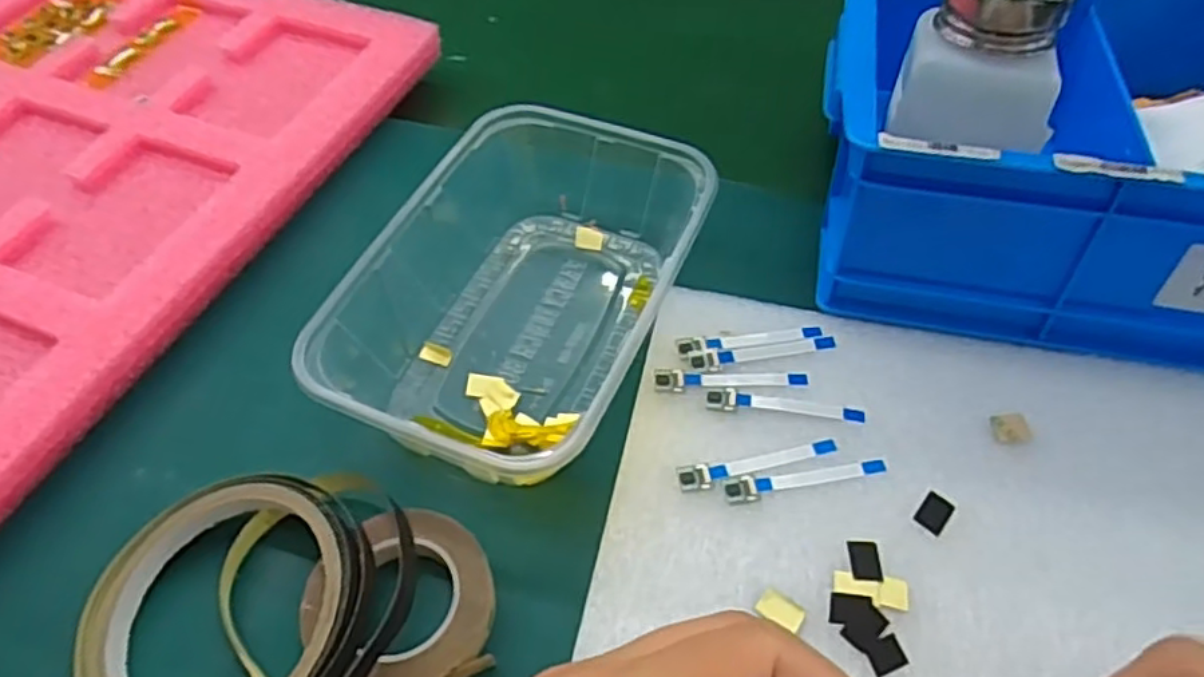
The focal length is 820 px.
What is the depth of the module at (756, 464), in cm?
29.9
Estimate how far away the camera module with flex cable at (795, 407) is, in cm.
31.4
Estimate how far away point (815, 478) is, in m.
0.293
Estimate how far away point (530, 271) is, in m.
0.310
